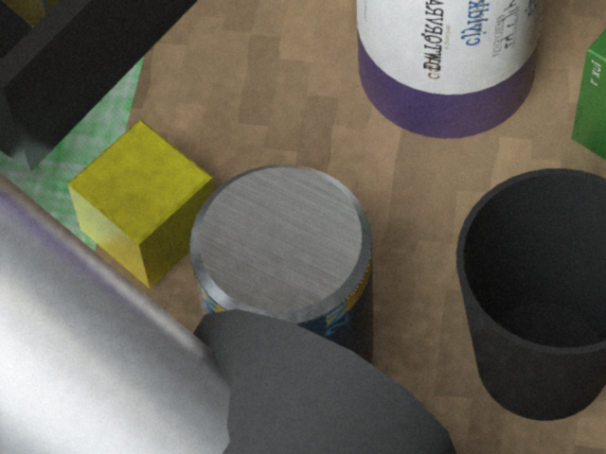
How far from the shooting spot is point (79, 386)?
560 millimetres

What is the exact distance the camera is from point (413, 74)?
0.841 meters

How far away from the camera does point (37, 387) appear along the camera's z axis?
1.832 feet

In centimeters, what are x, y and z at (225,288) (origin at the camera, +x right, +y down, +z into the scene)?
(-3.1, 2.4, 72.7)

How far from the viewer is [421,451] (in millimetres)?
597

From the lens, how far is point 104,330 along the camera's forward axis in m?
0.568

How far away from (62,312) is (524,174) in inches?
10.29

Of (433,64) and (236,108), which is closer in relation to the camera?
(433,64)

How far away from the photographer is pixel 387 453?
58.7 cm

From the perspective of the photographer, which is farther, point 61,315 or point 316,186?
point 316,186

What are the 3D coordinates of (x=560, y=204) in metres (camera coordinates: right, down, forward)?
(0.109, -0.009, 0.774)

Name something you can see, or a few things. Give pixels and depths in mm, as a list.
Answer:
- block [141,201]: 819 mm

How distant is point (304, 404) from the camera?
582mm

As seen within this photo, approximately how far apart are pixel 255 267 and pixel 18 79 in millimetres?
167

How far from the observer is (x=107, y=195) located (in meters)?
0.822

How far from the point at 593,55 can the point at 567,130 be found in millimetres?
77

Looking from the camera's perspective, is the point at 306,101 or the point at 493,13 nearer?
the point at 493,13

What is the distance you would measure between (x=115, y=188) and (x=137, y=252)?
0.101 feet
